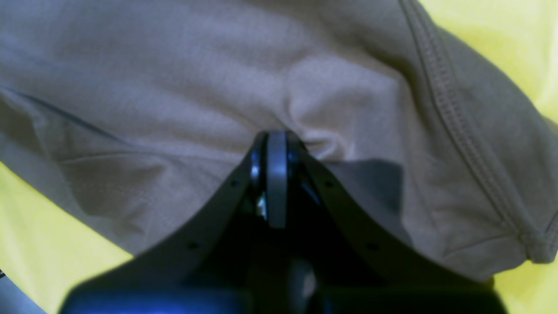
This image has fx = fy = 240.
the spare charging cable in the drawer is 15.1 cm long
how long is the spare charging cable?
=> The spare charging cable is 15.1 cm long.
what depth is the point at (455, 223) at
No need to be exact.
=> 99 mm
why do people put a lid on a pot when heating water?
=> The lid traps heat and steam, so the water boils sooner.
How far off is the taupe fabric at (174, 87) from whoever took this picture? No need to be exact.
=> 105 mm
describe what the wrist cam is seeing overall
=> A crumpled grey cloth fills most of the view, lying on a yellow surface. A dark, pointed gripper reaches in from the bottom and overlaps the fabric.
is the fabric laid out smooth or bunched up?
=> It's bunched up, with wrinkles and folds across it.
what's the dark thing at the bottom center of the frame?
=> It looks like the black gripper, with its tip pointing up over the cloth.
